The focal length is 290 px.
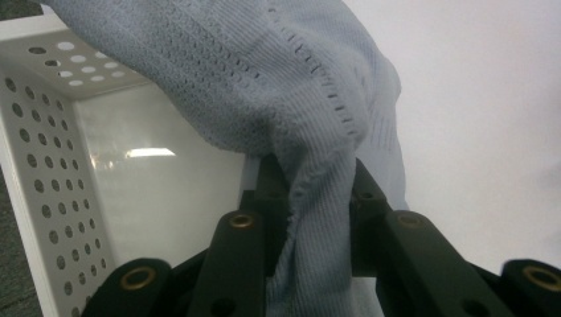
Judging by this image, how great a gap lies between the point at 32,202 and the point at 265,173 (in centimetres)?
14.2

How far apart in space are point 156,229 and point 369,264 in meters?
0.204

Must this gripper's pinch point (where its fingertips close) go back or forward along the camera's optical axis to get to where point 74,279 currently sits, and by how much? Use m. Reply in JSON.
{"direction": "forward", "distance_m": 0.056}

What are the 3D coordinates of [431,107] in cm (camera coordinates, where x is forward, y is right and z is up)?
(31.6, 16.9, 5.6)

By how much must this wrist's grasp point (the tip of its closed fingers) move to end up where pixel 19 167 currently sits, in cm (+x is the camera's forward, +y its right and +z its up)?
(3.7, -14.7, 0.2)

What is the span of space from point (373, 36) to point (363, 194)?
0.274 meters

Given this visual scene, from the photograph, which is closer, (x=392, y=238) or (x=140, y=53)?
(x=392, y=238)

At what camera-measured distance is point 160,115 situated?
9.63 inches

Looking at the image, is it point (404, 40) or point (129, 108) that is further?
point (404, 40)

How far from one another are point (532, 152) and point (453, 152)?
0.119 m

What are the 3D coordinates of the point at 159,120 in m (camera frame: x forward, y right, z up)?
(0.244, -0.102, 0.032)

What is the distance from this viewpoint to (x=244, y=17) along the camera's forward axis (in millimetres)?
89

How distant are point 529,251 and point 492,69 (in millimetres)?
222

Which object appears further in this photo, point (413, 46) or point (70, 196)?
point (413, 46)

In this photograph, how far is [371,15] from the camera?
0.305 metres

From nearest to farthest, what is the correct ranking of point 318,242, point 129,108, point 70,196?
point 318,242, point 70,196, point 129,108

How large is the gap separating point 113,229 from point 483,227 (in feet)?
1.243

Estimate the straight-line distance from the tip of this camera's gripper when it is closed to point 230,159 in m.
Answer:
0.153

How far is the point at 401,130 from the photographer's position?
30.5cm

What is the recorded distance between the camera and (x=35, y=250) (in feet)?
0.480

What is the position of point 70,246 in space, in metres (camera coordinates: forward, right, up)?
(0.173, -0.127, -0.054)

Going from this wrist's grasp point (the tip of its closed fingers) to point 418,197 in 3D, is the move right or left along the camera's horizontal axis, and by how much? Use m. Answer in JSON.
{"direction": "right", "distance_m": 0.138}

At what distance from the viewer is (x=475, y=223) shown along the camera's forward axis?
32.1 centimetres

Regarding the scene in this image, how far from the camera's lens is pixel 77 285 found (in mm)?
169

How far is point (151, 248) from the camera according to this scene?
0.772 ft

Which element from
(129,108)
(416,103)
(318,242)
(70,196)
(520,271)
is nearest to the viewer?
(520,271)

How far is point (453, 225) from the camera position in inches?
12.33
